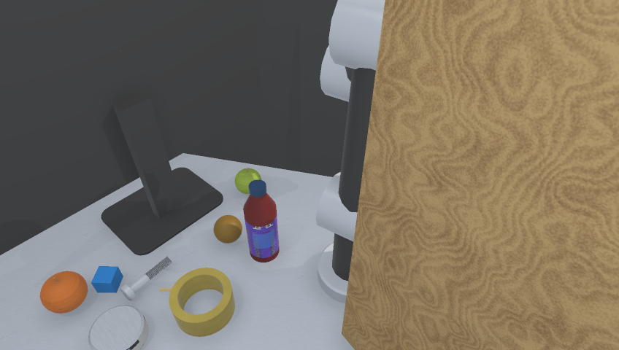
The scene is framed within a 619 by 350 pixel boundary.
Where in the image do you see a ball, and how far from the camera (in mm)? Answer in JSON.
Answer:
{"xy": [228, 229], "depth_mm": 778}

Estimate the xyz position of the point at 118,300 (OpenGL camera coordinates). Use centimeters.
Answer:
(-34.2, -22.4, -71.9)

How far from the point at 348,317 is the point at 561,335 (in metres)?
0.361

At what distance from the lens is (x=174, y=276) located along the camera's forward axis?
0.756 metres

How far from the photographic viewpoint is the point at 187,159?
3.308 feet

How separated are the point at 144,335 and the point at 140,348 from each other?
0.065ft

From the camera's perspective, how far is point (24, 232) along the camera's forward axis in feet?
2.177

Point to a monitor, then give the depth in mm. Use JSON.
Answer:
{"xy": [117, 109], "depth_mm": 671}

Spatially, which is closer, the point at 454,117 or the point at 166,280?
the point at 454,117

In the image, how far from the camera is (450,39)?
10.86 inches

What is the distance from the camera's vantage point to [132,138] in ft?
2.317

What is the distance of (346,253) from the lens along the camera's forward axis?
661 millimetres

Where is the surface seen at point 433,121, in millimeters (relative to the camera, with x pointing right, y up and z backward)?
(99, 43, -318)

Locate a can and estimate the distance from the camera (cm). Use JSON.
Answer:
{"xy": [119, 329], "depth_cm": 64.2}

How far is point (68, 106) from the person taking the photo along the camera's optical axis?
0.624m

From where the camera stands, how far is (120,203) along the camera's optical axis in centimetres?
88.0

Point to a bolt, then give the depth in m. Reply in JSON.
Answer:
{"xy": [144, 279], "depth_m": 0.726}

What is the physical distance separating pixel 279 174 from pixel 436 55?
0.704 metres

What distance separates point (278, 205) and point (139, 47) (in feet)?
1.372

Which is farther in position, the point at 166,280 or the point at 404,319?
the point at 166,280

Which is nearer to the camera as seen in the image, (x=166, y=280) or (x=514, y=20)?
(x=514, y=20)
